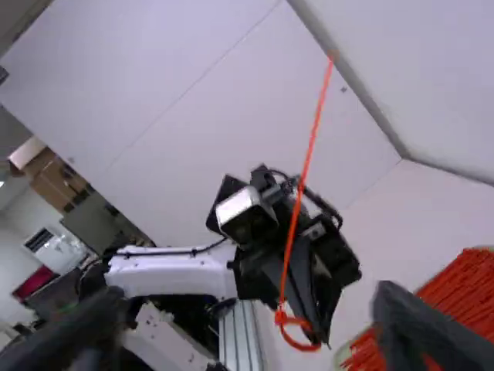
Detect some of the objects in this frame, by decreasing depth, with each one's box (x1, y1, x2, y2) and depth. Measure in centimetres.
- brown cardboard box: [24, 148, 87, 215]; 258.6 cm
- red string bundle: [341, 249, 494, 371]; 52.3 cm

